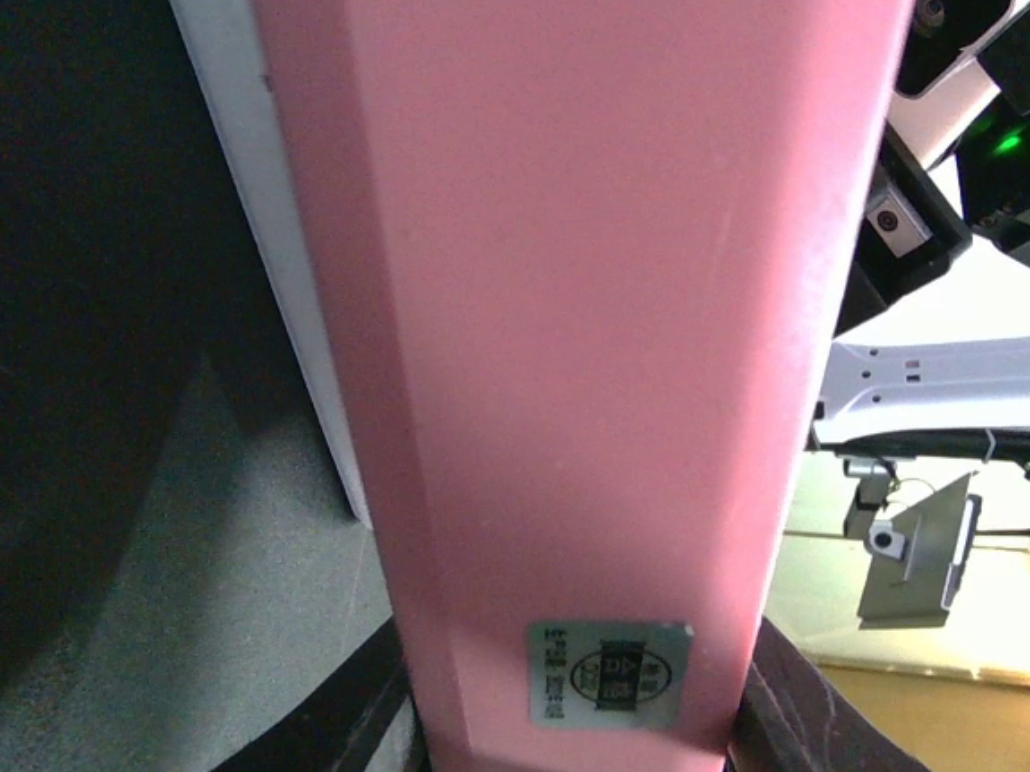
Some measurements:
Quick question, how long is the small label sticker? Answer in a sentence.
Answer: The longest measurement of the small label sticker is around 1.4 cm.
Depth to the small label sticker, please. Answer in a sentence.
Answer: Seen from the camera, the small label sticker lies at a depth of 6.5 cm.
